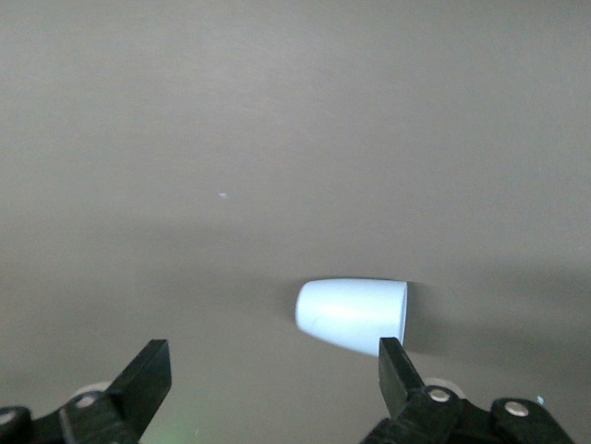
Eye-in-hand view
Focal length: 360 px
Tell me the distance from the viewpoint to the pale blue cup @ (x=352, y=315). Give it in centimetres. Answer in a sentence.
From the viewpoint of this photo, the pale blue cup @ (x=352, y=315) is 34.4cm away.
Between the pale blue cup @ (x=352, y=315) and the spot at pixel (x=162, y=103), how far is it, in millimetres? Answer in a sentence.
The segment joining the spot at pixel (x=162, y=103) and the pale blue cup @ (x=352, y=315) has a length of 336mm.
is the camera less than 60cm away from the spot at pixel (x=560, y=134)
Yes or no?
Yes.
